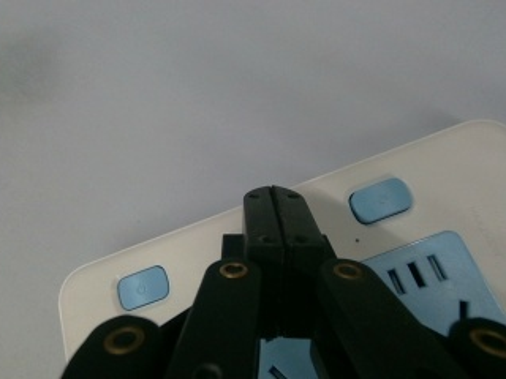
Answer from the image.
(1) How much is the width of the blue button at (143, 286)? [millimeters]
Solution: 10 mm
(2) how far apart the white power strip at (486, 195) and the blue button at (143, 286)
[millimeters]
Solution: 115 mm
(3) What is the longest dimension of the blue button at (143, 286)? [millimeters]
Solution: 18 mm
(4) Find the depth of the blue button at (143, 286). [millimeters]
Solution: 116 mm
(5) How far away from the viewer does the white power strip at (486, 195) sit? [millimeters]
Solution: 107 mm
